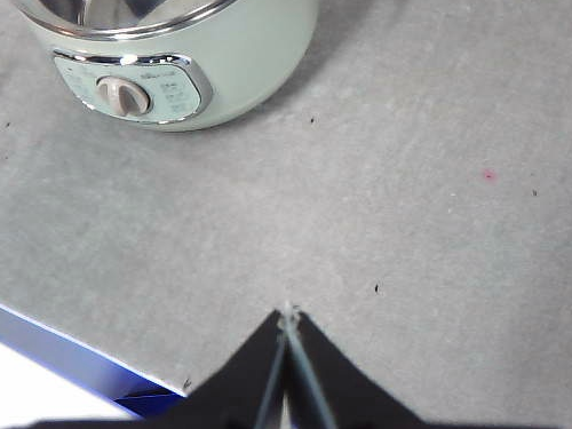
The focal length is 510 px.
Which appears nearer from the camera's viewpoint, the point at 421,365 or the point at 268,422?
the point at 268,422

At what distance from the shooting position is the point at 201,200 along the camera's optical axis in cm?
44.9

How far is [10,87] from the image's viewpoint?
526 millimetres

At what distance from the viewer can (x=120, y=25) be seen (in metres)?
0.488

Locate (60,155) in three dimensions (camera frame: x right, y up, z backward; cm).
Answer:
(-21.1, 5.5, -48.7)

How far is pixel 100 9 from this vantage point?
0.473 metres

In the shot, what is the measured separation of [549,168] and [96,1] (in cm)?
41.6

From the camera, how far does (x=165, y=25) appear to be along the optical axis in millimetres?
349

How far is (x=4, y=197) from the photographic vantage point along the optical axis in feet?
1.564

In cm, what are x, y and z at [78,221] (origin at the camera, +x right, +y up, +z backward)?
(-18.2, -0.6, -45.7)

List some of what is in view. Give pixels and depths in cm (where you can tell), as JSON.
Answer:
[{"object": "blue strip", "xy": [33, 327]}, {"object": "pot", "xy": [255, 52], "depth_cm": 40.1}]

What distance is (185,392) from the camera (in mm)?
388

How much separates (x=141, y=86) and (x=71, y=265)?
0.167 meters

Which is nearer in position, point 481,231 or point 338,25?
point 481,231

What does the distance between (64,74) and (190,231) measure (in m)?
0.157

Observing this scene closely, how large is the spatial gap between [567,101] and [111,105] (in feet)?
1.221

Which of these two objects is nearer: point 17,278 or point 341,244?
point 341,244

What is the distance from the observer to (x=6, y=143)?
500mm
